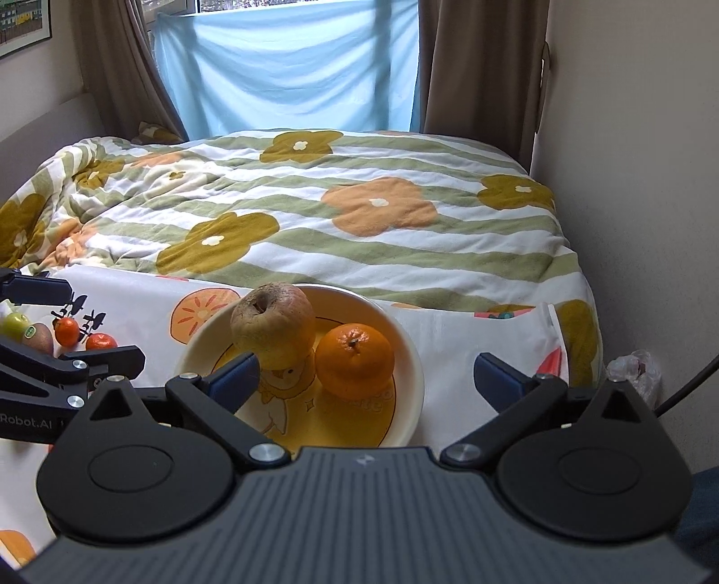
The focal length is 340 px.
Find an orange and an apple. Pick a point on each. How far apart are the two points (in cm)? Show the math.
Orange: at (353, 357), depth ≈ 23.3 cm
Apple: at (273, 321), depth ≈ 23.9 cm
Offset in the image plane ≈ 6.4 cm
Depth offset = 23.9 − 23.3 = 0.6 cm
Straight-line distance = √(offset in the image plane² + depth offset²) = √(6.4² + 0.6²) = 6.4 cm
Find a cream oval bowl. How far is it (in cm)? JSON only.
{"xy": [335, 305], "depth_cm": 30.8}
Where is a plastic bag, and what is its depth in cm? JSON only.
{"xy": [637, 368], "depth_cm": 52.8}
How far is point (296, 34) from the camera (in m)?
1.154
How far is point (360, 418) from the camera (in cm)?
24.4
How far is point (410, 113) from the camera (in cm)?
138.2
